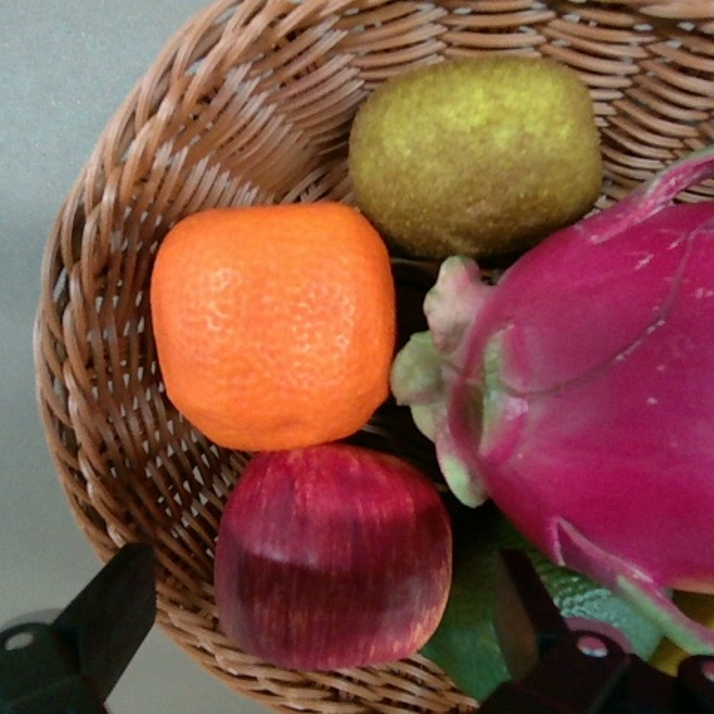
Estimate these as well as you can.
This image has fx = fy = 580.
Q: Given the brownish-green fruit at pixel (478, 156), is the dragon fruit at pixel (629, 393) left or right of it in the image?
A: right
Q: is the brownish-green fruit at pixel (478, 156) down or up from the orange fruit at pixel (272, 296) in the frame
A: up
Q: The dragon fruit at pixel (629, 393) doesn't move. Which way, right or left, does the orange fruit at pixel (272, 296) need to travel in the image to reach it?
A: right
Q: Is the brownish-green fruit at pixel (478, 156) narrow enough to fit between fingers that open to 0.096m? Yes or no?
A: yes
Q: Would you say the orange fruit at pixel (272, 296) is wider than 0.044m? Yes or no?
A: yes
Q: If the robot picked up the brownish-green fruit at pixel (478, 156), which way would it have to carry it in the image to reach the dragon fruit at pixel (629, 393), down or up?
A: down
